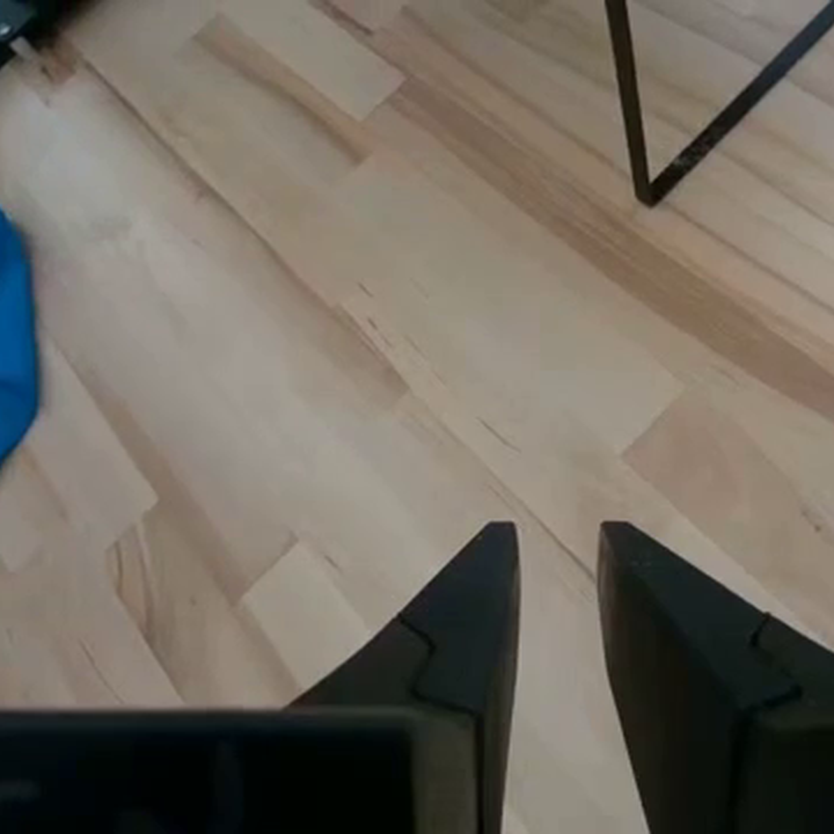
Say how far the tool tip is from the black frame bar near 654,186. about 330 mm
